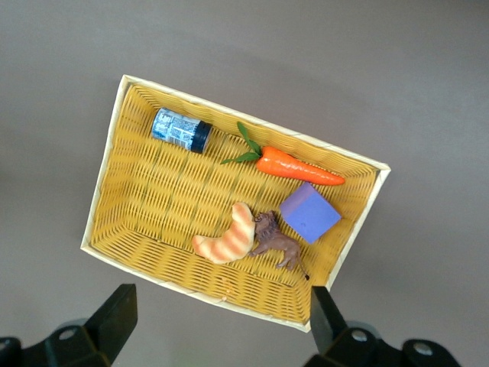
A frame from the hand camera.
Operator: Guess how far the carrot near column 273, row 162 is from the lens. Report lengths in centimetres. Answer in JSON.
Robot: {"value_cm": 43.9}
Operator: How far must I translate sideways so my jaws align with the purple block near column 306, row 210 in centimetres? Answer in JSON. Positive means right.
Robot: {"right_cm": 10.0}
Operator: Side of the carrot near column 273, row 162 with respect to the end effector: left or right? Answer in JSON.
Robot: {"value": "right"}
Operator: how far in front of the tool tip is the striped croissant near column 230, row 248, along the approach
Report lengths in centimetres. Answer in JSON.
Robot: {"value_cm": 30.4}
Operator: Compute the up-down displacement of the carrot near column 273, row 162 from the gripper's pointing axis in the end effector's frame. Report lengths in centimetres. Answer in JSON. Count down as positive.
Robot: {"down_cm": -6.0}
